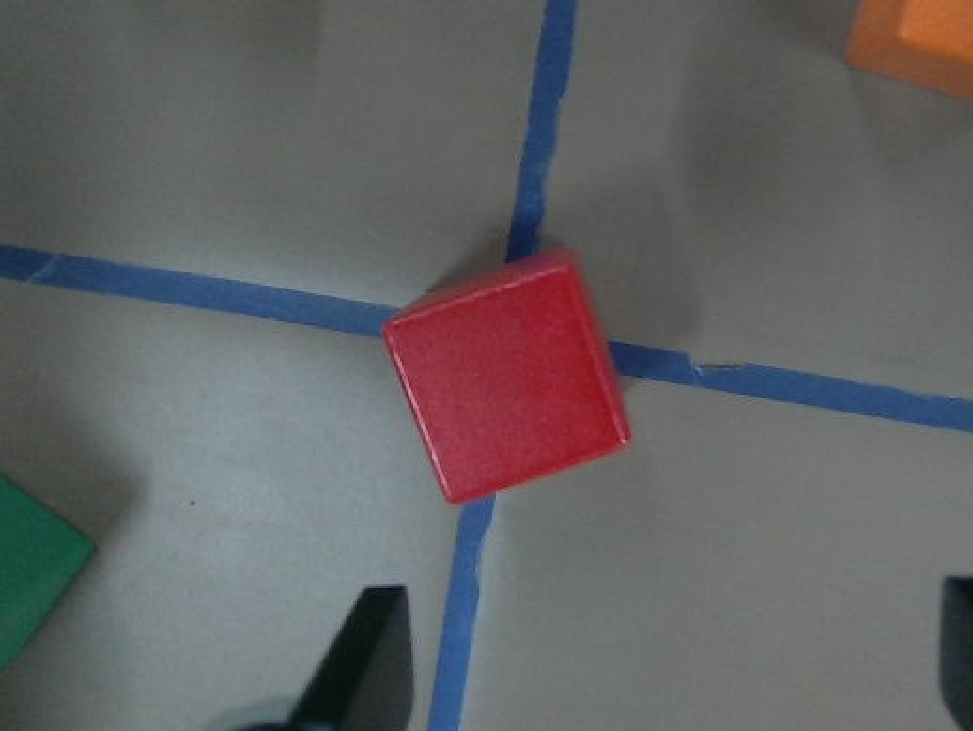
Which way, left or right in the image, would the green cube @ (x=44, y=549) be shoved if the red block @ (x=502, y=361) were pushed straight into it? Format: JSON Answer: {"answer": "left"}
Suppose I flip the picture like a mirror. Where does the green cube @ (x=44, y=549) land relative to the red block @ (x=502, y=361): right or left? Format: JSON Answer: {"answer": "right"}
